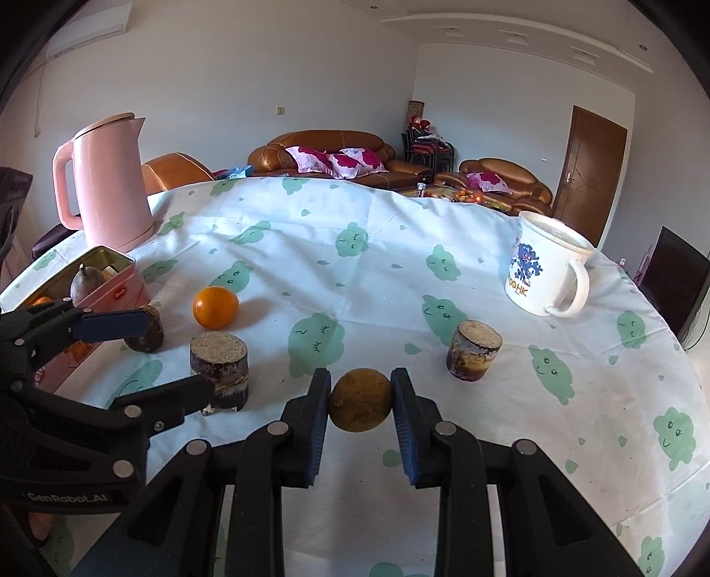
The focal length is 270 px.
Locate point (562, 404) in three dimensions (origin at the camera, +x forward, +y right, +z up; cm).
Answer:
(16.6, 16.7, -8.0)

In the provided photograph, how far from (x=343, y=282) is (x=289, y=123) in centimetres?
300.0

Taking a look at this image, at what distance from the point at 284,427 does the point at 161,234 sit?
1.447 feet

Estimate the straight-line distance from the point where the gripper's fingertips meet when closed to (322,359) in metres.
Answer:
0.066

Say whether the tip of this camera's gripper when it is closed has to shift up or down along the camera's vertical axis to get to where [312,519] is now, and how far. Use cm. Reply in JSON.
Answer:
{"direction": "down", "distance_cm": 7.0}

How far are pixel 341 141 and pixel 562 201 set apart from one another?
10.259 feet

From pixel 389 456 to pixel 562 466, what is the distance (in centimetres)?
12.6

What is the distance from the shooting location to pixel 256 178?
0.403 meters

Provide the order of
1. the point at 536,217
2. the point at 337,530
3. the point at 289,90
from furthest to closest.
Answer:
the point at 289,90 > the point at 536,217 > the point at 337,530

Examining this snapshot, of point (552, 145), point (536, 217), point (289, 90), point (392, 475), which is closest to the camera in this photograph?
point (392, 475)

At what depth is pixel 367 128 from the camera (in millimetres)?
3223

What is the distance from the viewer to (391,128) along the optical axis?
11.652 ft

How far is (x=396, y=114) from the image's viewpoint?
3.494 m

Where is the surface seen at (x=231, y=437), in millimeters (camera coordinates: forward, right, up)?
(136, -75, -78)

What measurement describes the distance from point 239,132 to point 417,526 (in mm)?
2935

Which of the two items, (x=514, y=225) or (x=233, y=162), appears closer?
(x=514, y=225)

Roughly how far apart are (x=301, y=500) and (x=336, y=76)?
3732 millimetres

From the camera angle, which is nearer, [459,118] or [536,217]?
[536,217]

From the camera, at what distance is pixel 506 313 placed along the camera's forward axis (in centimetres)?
26.0

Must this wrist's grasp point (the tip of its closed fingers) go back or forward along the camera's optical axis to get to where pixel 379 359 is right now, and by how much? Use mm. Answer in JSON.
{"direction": "forward", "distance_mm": 67}

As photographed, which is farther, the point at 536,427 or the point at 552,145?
the point at 552,145

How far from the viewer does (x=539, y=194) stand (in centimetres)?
268.5

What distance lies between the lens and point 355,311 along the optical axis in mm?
238

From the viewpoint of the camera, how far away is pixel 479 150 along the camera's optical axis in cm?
332.5

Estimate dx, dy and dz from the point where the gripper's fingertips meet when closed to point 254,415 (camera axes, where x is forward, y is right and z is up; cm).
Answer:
(2.1, -6.5, -3.1)

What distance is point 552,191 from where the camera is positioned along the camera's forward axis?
288.7cm

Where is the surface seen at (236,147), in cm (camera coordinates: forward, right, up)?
(215.0, -119.6, 154.9)
